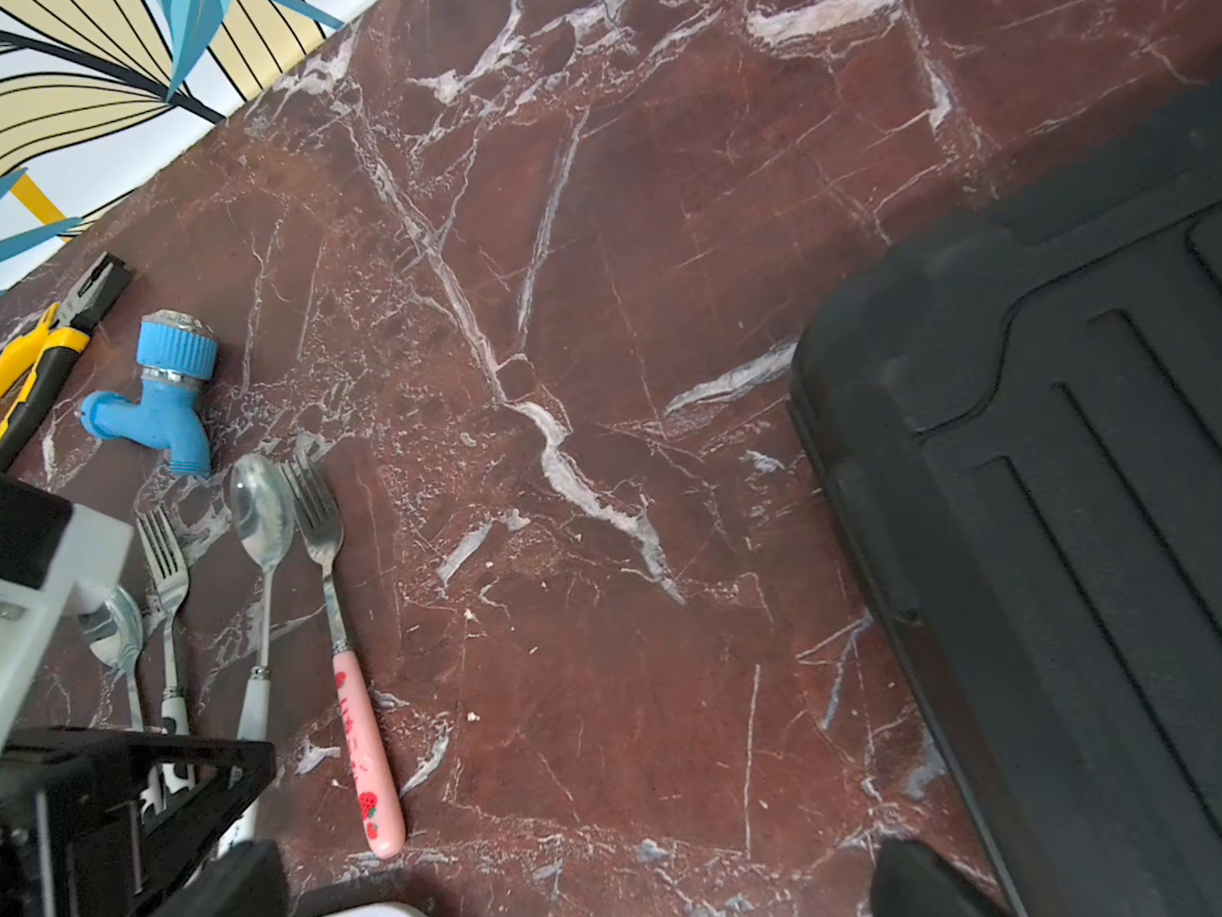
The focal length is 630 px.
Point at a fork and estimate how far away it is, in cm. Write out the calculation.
Position in the image: (321, 522)
Edges: (304, 458), (393, 856)
Size in the image = √((393 - 304)² + (856 - 458)²) = 408 px
Real size ≈ 18.4 cm
Depth = focal length · real size / size in the image = 630 · 18.4 / 408 = 28.4 cm
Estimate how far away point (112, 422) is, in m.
0.367
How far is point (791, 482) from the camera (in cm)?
23.8
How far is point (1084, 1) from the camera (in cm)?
23.6
